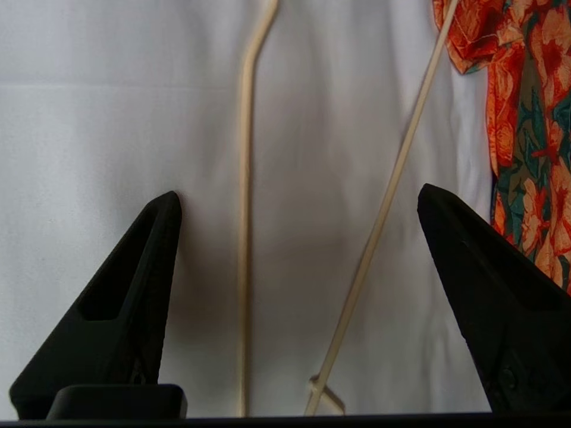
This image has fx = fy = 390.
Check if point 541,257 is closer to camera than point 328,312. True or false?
false

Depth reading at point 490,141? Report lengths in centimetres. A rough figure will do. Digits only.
29

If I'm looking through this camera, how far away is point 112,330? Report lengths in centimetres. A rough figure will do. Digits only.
7

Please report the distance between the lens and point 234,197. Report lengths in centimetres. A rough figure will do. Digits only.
15

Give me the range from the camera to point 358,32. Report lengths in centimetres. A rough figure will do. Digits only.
21

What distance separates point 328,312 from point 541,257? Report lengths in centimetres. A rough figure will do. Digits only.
29

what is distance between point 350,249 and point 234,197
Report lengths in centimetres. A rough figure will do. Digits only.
8

